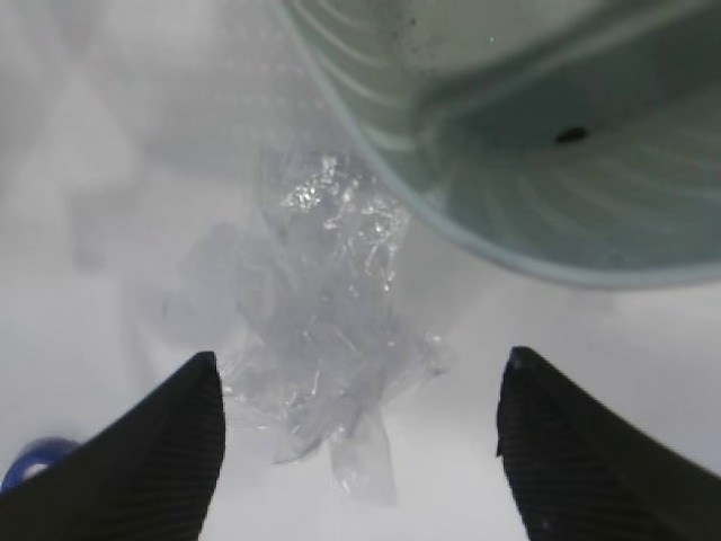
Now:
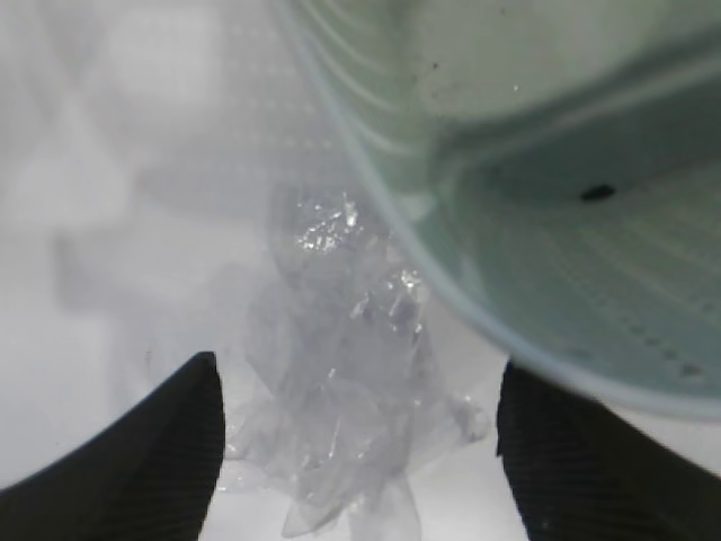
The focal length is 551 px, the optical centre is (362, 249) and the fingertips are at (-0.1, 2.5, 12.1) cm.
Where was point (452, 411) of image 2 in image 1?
[422, 350]
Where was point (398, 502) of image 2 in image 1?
[372, 430]
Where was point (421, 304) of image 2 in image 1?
[395, 252]
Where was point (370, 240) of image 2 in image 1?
[348, 196]
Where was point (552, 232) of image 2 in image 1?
[524, 174]
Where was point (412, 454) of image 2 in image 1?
[385, 388]
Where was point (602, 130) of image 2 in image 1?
[575, 74]
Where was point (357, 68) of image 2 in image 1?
[341, 28]
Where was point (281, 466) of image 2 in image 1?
[271, 402]
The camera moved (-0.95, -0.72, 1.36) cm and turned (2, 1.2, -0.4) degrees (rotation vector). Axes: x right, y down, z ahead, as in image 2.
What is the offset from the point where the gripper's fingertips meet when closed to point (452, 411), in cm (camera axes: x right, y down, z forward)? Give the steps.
Match in image 1: (422, 350)
Lens distortion: small
With the camera's turn undone = (422, 350) rotated by (-2, -1.2, 0.4) degrees = (410, 370)
Disparity in x = 410 − 452 = -42 px
Pixels from centre = 410 − 362 = 48 px
Depth = (focal length × move right − pixels from centre × move ahead) ÷ disparity = (551 × (-0.95) − 48 × 1.36) ÷ (-42) = (-523.45 − 65.28) ÷ (-42) = -588.73 ÷ (-42) = 14.0 cm
Right of the camera = (x − centre x) × depth ÷ focal length = (452 − 362) × 14.0 ÷ 551 = 2.3 cm
Down from the camera = (y − centre y) × depth ÷ focal length = (411 − 249) × 14.0 ÷ 551 = 4.1 cm
From the fingertips = (right, down, depth) − fingertips = (2.3, 4.1, 14.0) − (-0.1, 2.5, 12.1) = (2.4, 1.6, 1.9) cm
Between the fingers? no
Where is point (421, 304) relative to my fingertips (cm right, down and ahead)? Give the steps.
Match in image 1: (395, 252)
Lens distortion: small
With the camera's turn undone = (395, 252) rotated by (-2, -1.2, 0.4) degrees = (383, 271)
Disparity in x = 383 − 421 = -38 px
Pixels from centre = 383 − 362 = 21 px
Depth = (focal length × move right − pixels from centre × move ahead) ÷ disparity = (551 × (-0.95) − 21 × 1.36) ÷ (-38) = (-523.45 − 28.56) ÷ (-38) = -552.01 ÷ (-38) = 14.5 cm
Right of the camera = (x − centre x) × depth ÷ focal length = (421 − 362) × 14.5 ÷ 551 = 1.6 cm
Down from the camera = (y − centre y) × depth ÷ focal length = (304 − 249) × 14.5 ÷ 551 = 1.4 cm
From the fingertips = (right, down, depth) − fingertips = (1.6, 1.4, 14.5) − (-0.1, 2.5, 12.1) = (1.7, -1.1, 2.4) cm
Between the fingers? no
